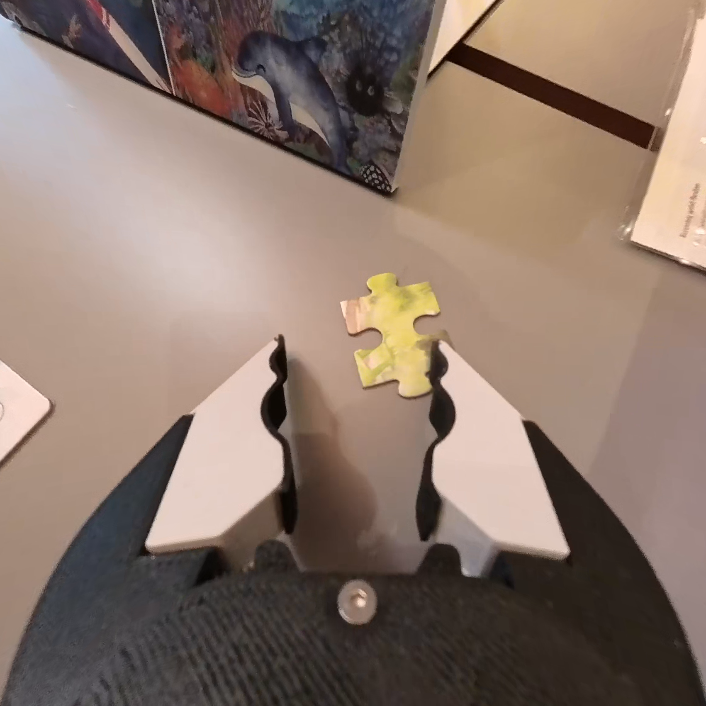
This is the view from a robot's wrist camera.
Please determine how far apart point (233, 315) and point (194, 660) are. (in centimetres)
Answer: 14.4 cm.
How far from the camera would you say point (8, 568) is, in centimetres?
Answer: 13.1 cm.
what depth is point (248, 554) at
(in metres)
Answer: 0.065 m.
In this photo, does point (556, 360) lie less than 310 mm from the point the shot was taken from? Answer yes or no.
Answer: Yes.
